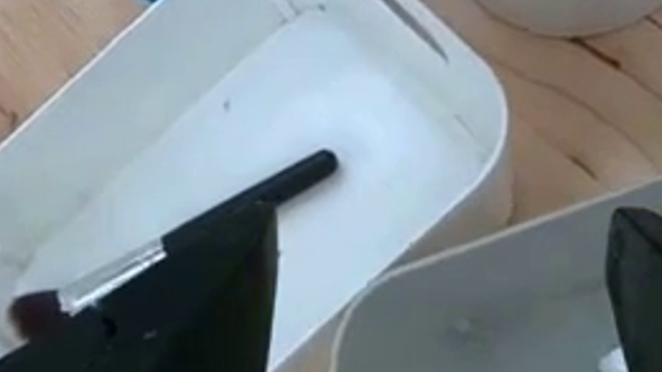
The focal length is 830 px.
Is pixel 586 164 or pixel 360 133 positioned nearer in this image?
pixel 586 164

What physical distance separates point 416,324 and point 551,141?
0.087 meters

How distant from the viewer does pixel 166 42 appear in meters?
0.300

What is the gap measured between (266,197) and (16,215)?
96 millimetres

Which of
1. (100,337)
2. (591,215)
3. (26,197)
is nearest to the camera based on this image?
(100,337)

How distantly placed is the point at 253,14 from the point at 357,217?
0.293ft

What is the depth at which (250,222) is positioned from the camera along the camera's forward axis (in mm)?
101

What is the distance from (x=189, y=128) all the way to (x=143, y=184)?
28 mm

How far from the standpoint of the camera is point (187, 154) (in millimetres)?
329

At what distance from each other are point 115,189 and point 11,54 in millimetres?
98

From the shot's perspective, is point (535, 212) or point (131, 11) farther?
point (131, 11)

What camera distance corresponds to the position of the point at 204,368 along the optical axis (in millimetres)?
78

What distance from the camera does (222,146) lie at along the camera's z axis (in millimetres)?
325

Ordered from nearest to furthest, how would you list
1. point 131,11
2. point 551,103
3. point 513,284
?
point 513,284 < point 551,103 < point 131,11

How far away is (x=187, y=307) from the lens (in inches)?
3.04

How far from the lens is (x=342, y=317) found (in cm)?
21.2

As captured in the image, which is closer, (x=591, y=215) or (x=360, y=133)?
(x=591, y=215)

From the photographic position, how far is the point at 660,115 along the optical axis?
0.276m

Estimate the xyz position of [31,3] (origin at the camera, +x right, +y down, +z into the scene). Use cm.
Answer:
(-13.9, -8.5, 38.6)

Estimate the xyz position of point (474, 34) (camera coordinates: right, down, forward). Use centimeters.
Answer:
(5.4, -5.7, 30.6)

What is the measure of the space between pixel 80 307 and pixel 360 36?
0.145 metres

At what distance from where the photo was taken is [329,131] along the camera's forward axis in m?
0.312

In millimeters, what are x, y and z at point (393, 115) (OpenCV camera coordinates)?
(23, -26, 305)
